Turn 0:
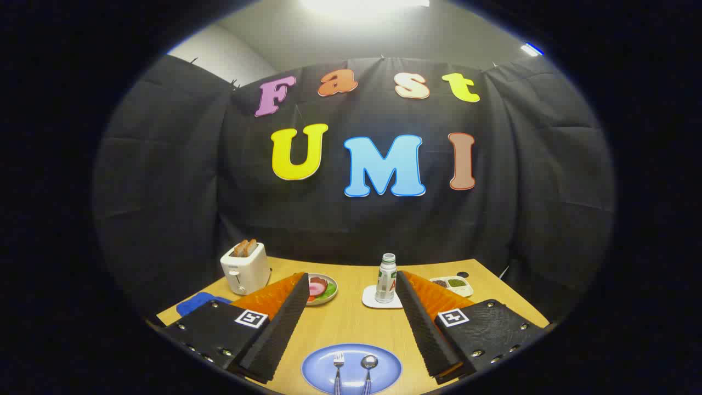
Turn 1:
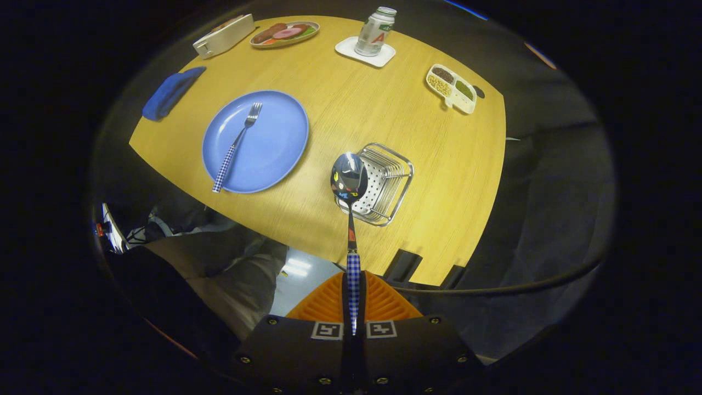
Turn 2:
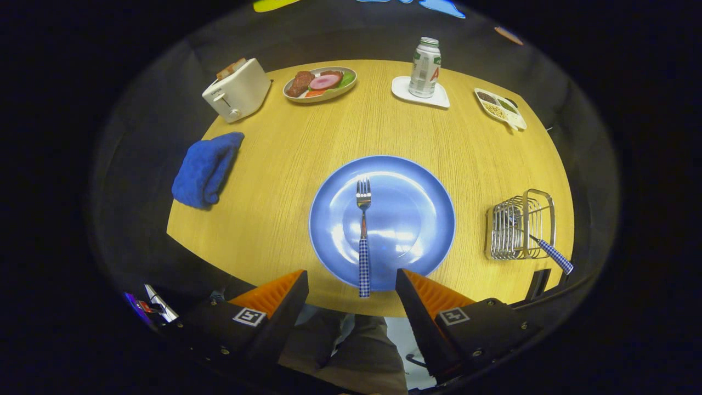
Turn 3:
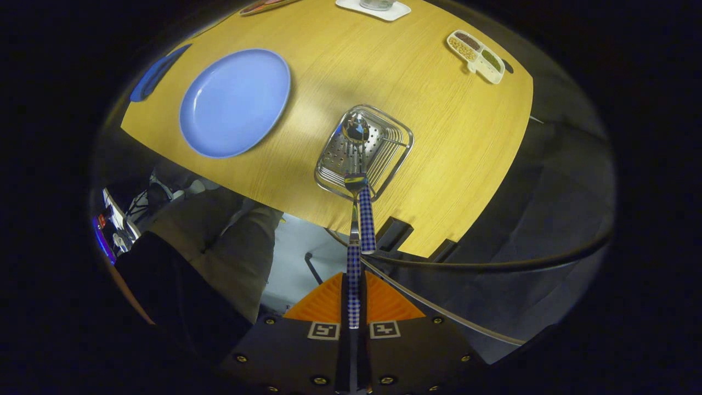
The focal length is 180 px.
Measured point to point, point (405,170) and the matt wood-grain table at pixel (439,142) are 82 millimeters apart.
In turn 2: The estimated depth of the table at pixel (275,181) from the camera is 296 millimeters.
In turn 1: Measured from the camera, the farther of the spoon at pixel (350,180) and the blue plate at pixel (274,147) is the blue plate.
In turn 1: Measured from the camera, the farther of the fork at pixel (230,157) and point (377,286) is the fork at pixel (230,157).
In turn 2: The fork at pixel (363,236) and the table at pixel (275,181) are 190 millimeters apart.
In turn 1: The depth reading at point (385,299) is 93 millimeters.
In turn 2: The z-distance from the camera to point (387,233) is 240 millimeters.
